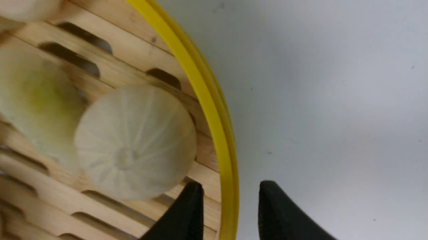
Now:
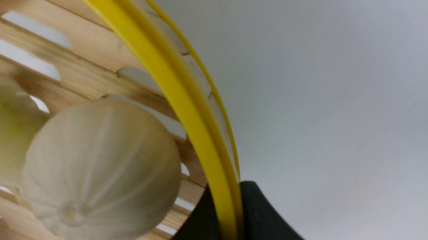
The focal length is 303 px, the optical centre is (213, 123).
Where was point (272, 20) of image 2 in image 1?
out of view
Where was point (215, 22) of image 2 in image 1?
out of view
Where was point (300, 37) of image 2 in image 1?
out of view
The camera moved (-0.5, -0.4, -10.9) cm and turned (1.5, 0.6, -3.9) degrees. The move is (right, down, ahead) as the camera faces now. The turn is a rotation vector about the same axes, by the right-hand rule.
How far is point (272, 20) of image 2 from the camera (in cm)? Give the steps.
Match in image 1: out of view, so can't triangulate
Depth by eye ≈ 23.9 cm
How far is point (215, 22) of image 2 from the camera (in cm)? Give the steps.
Match in image 1: out of view, so can't triangulate
Depth by eye ≈ 24.0 cm
